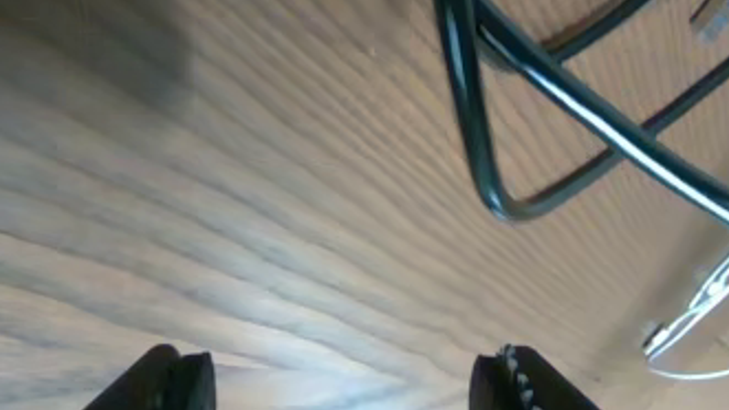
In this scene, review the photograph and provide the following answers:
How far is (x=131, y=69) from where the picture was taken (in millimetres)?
103

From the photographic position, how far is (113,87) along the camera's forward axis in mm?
104

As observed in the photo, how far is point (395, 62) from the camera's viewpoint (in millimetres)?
142

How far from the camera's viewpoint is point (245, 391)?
0.648ft

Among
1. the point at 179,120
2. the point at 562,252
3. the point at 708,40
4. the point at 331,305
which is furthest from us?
the point at 562,252

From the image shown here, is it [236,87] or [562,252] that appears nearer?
[236,87]

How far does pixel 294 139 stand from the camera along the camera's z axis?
139mm

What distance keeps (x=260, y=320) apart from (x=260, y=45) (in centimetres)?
8.3

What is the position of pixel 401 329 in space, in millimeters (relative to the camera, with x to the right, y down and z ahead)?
(12, 40, 240)

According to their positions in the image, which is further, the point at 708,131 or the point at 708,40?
the point at 708,131

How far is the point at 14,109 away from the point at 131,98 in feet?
0.056

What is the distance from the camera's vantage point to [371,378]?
25.2 centimetres

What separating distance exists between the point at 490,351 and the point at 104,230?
233mm

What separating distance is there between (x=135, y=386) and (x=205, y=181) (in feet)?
0.184

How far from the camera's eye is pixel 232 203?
140mm

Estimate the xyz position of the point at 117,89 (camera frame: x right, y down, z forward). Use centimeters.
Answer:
(-3.7, -1.7, 10.4)

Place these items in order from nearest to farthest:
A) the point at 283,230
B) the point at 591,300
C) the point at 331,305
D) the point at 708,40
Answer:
1. the point at 283,230
2. the point at 331,305
3. the point at 708,40
4. the point at 591,300

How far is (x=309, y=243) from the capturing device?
168 mm

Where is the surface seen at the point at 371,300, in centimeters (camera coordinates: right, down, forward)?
(0.2, 2.7, 21.1)

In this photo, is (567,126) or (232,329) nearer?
(232,329)

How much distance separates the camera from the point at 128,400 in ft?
0.253

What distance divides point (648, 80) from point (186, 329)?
166mm

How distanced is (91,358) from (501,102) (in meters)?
0.112
